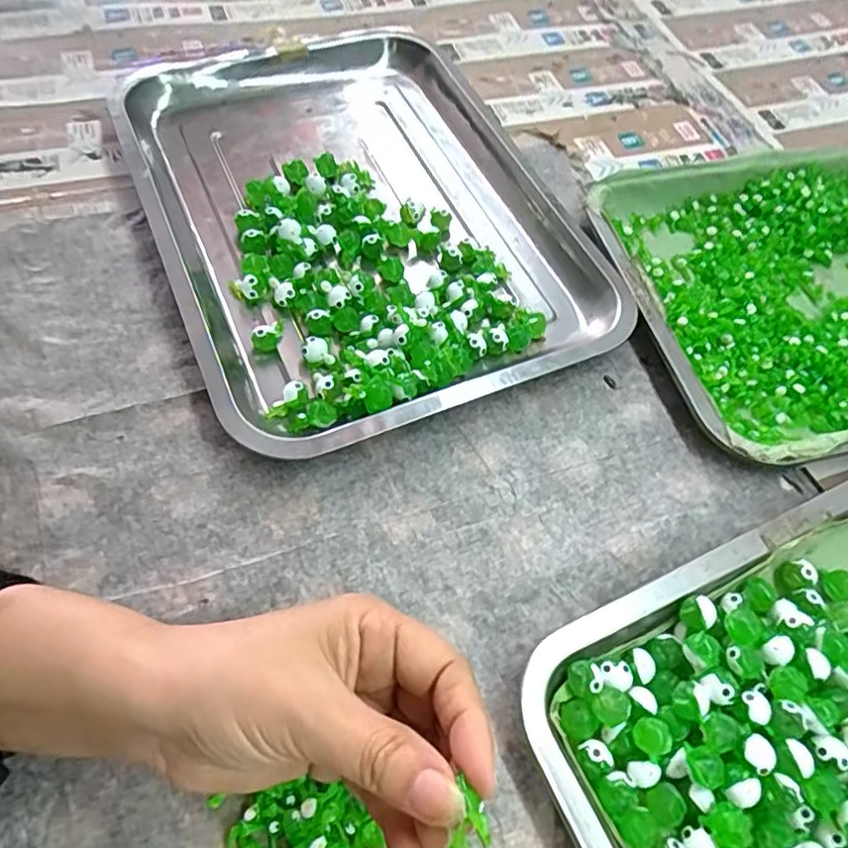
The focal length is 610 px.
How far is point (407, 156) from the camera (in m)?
0.402
